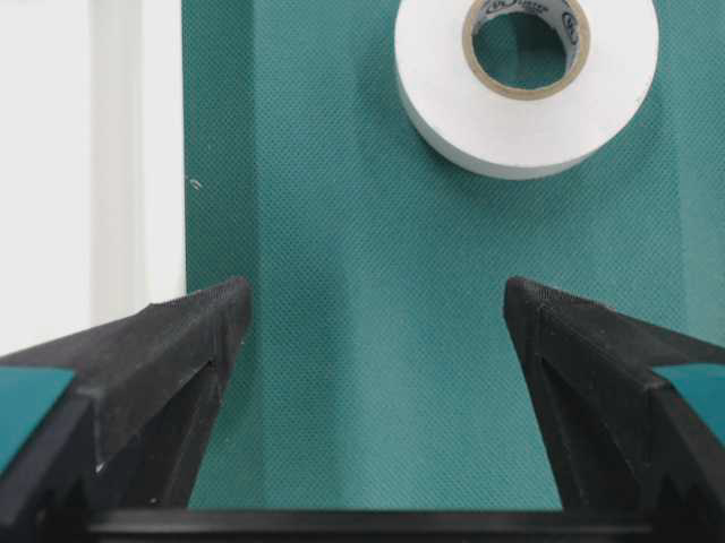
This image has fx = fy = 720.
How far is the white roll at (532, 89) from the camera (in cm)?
20.6
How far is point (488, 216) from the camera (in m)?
0.223
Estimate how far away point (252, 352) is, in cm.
22.3
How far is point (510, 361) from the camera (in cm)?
21.9
